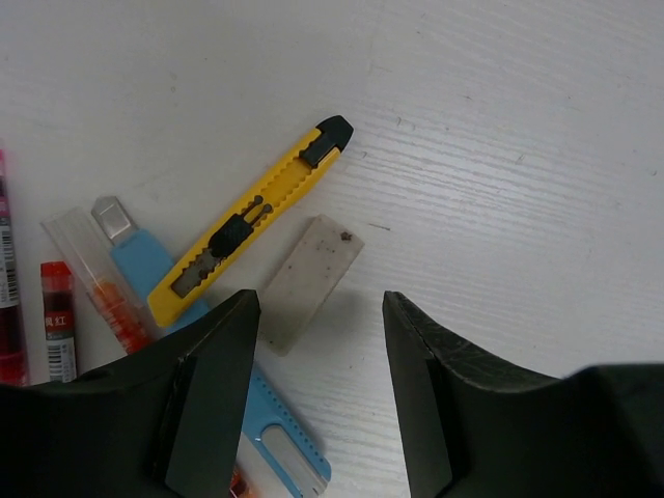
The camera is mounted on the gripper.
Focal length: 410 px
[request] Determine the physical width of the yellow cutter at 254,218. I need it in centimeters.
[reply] 1.5 cm
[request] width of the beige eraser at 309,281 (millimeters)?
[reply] 23 mm
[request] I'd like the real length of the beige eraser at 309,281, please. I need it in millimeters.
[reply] 56 mm
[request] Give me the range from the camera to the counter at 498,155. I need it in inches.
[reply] 6.8 in
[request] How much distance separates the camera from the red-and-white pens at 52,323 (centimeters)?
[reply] 14.9 cm
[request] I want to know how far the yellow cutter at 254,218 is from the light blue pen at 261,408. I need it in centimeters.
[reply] 7.4 cm
